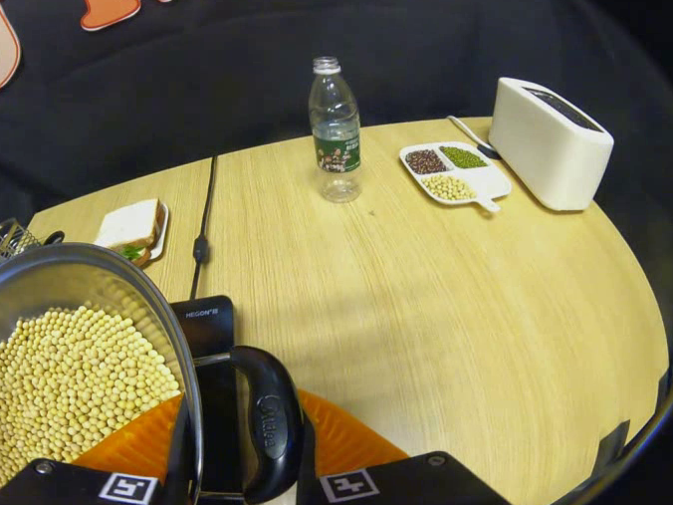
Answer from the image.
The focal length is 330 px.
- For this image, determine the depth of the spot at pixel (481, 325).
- Its depth is about 31.2 centimetres.
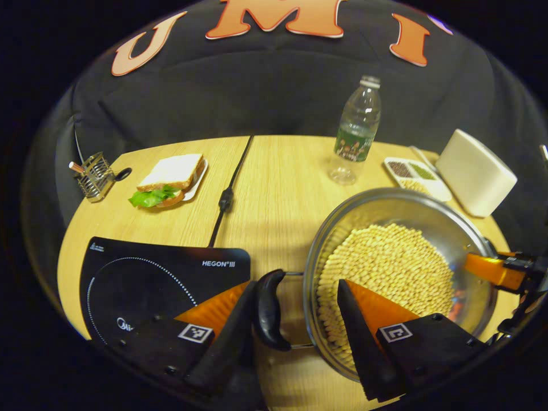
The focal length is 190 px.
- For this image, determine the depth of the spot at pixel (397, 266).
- Its depth is about 18.4 centimetres.
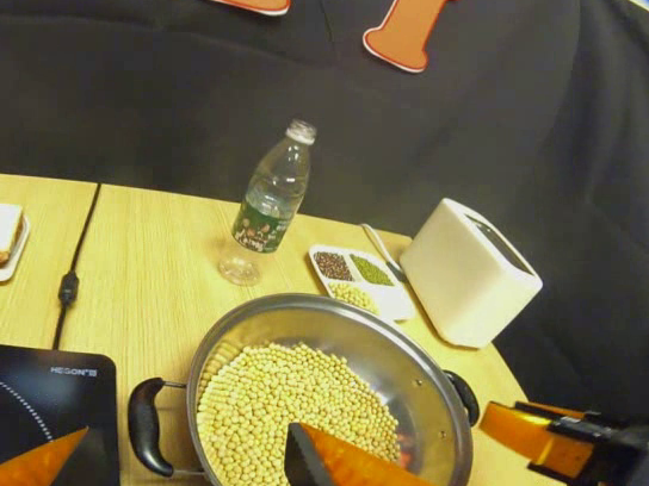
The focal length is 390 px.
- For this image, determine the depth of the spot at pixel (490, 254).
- Its depth is about 51.6 centimetres.
